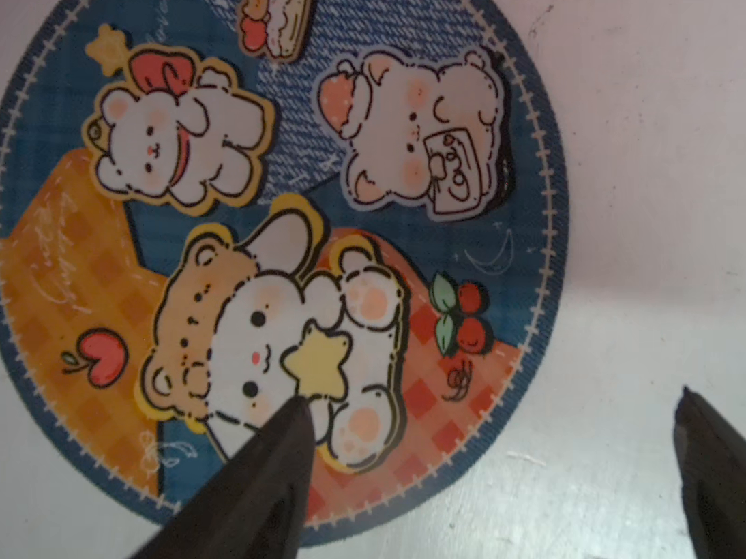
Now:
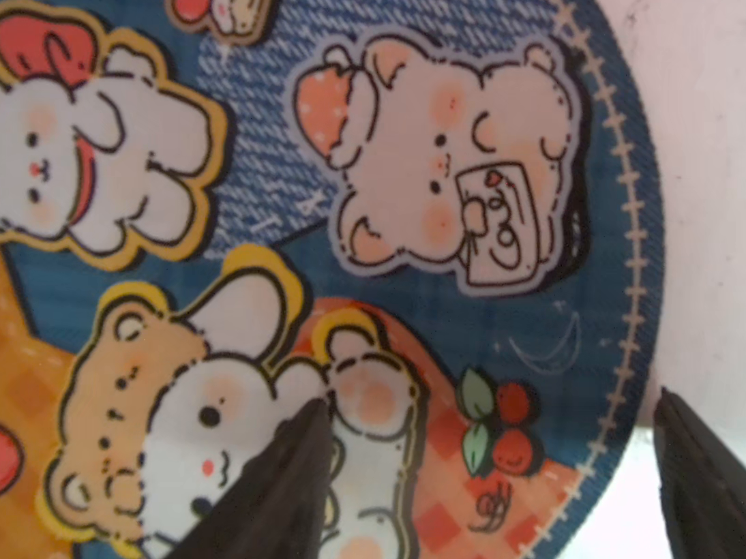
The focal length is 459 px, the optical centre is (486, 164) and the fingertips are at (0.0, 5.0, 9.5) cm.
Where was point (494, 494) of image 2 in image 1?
[460, 369]
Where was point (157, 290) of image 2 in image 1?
[225, 228]
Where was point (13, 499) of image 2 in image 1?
[119, 388]
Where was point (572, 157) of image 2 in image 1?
[500, 123]
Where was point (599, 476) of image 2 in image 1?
[535, 353]
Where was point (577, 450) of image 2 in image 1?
[517, 332]
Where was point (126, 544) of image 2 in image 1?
[195, 421]
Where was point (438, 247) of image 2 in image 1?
[413, 189]
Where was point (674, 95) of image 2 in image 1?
[565, 79]
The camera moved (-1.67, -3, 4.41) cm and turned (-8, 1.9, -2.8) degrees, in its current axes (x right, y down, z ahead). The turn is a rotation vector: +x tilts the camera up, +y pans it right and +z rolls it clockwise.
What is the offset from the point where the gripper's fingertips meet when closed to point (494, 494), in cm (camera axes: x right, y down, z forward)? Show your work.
Same point in image 1: (460, 369)
Lens distortion: small
With the camera's turn undone = (460, 369) rotated by (8, -1.9, 2.8) degrees = (438, 295)
Disparity in y = 295 - 494 = -199 px
Pixels from centre = 295 - 164 = 131 px
Depth = (focal length * move down - pixels from centre * move ahead) / disparity = (459 * (-3) - 131 * 4.41) / (-199) = (-1377 - 577.71) / (-199) = -1954.71 / (-199) = 9.8 cm
Right of the camera ~ 0.2 cm
Down from the camera ~ 6.6 cm
From the fingertips = (right, down, depth) - fingertips = (0.2, 6.6, 9.8) - (0.0, 5.0, 9.5) = (0.2, 1.6, 0.3) cm
Between the fingers? maybe
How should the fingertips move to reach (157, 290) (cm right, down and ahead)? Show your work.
Same point in image 1: (225, 228)
Lens distortion: small
With the camera's turn undone = (225, 228) rotated by (8, -1.9, 2.8) degrees = (205, 151)
Disparity in y = 151 - 290 = -139 px
Pixels from centre = 151 - 164 = -13 px
Depth = (focal length * move down - pixels from centre * move ahead) / disparity = (459 * (-3) - (-13) * 4.41) / (-139) = (-1377 - (-57.33)) / (-139) = -1319.67 / (-139) = 9.5 cm
Right of the camera = (x - centre x) * depth / focal length = (157 - 486) * 9.5 / 459 = -6.8 cm
Down from the camera = (y - centre y) * depth / focal length = (290 - 164) * 9.5 / 459 = 2.6 cm
From the fingertips = (right, down, depth) - fingertips = (-6.8, 2.6, 9.5) - (0.0, 5.0, 9.5) = (-6.8, -2.4, 0.0) cm
Between the fingers? no
